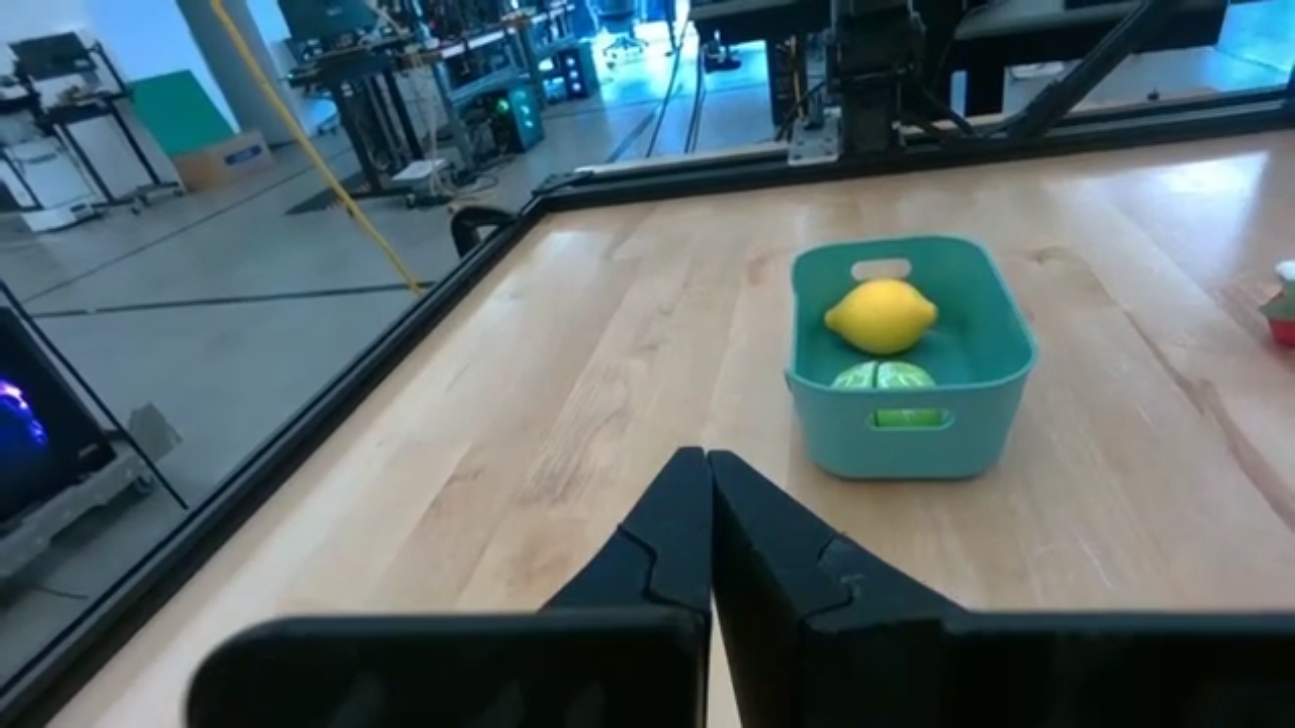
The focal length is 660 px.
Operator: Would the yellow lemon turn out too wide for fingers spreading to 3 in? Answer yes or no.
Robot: no
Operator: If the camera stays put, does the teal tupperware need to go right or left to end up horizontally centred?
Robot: left
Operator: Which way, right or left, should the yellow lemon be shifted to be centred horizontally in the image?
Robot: left
